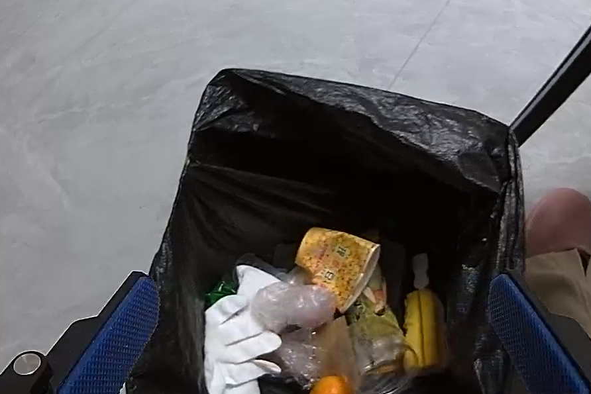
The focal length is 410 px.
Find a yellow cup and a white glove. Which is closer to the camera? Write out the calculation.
Yellow cup: pixel (338, 263), depth ~ 46.5 cm
White glove: pixel (234, 346), depth ~ 39.3 cm
Comparison: 39.3 < 46.5
Closer: white glove
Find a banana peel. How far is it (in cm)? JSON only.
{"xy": [424, 326], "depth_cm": 44.8}
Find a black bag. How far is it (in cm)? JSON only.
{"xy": [358, 128], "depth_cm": 38.8}
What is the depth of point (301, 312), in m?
0.435
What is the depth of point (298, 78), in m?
0.394
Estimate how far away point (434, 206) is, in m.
0.439
